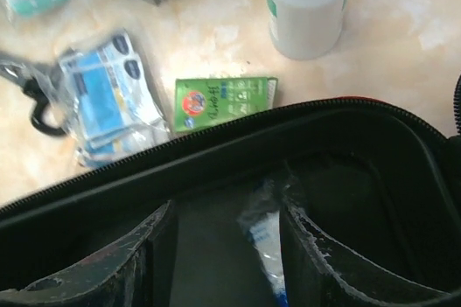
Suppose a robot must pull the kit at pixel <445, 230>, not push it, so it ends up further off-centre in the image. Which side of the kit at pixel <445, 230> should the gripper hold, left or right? Right.
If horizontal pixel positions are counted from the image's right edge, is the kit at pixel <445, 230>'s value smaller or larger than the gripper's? Smaller.
